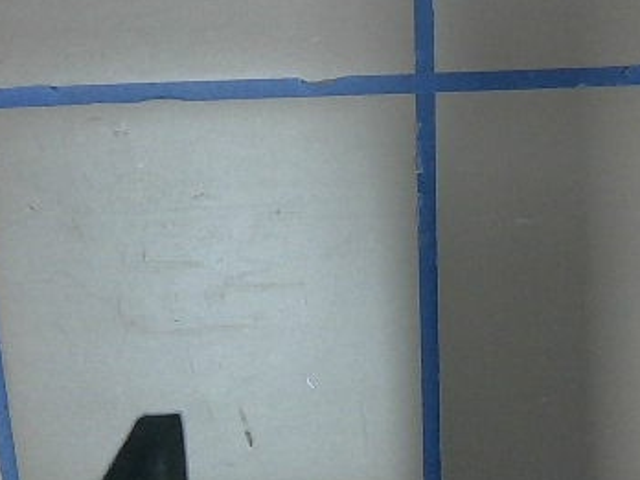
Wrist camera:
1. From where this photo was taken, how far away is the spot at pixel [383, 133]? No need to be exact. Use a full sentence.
The depth of the spot at pixel [383, 133] is 432 mm.
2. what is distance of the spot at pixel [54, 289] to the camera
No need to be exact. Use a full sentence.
Looking through the camera, the spot at pixel [54, 289] is about 467 mm away.
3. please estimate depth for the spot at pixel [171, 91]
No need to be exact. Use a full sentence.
The spot at pixel [171, 91] sits 435 mm from the camera.
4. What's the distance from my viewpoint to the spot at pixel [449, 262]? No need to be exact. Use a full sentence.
From the viewpoint of this photo, the spot at pixel [449, 262] is 446 mm away.
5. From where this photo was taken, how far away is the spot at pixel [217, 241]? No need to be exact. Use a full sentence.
The estimated depth of the spot at pixel [217, 241] from the camera is 453 mm.
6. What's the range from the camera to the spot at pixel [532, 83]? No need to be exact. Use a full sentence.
Looking through the camera, the spot at pixel [532, 83] is about 420 mm away.
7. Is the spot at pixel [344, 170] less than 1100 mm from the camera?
Yes.
